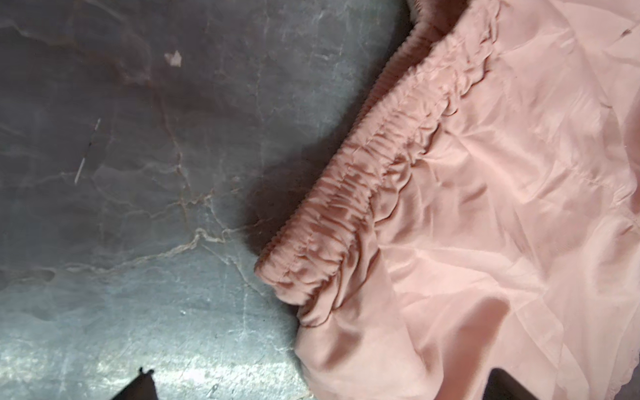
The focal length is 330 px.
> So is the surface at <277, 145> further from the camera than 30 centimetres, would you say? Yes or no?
No.
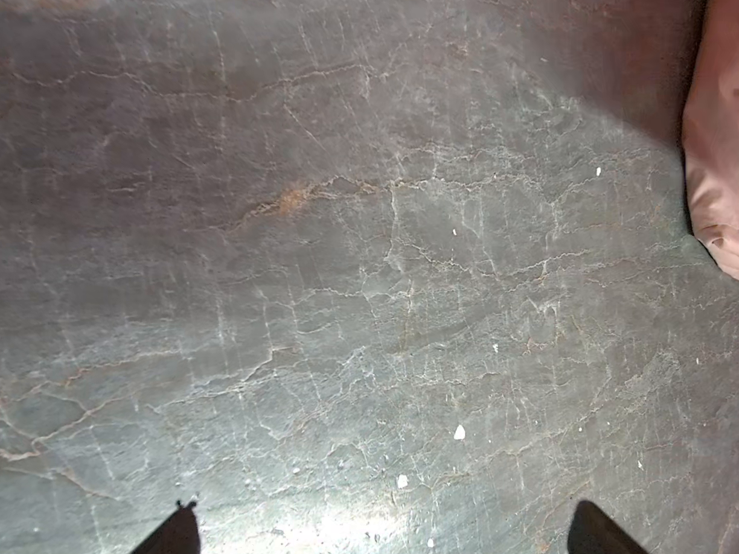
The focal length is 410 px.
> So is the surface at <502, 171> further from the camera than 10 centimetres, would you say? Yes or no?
Yes.
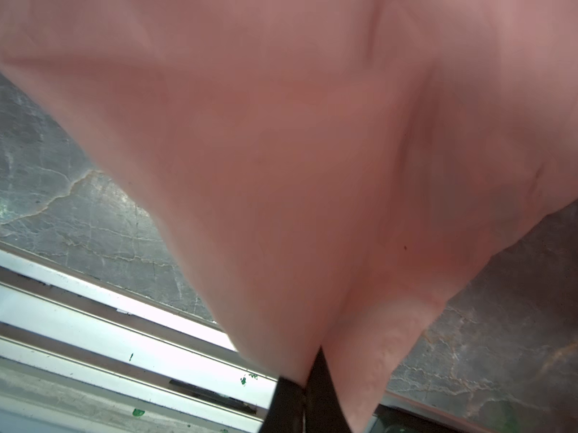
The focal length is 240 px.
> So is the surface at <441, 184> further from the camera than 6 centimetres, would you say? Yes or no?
Yes.
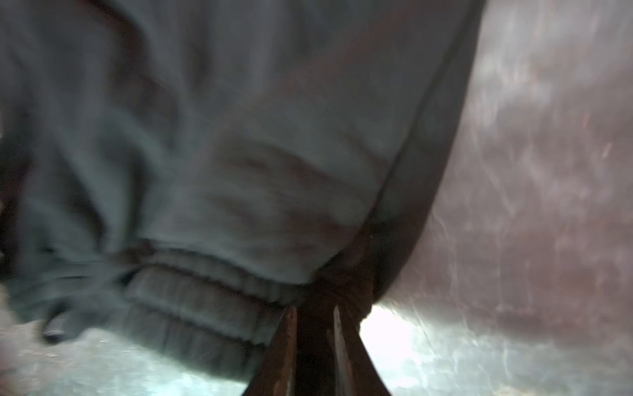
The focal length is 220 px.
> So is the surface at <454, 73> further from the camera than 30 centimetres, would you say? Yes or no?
No.
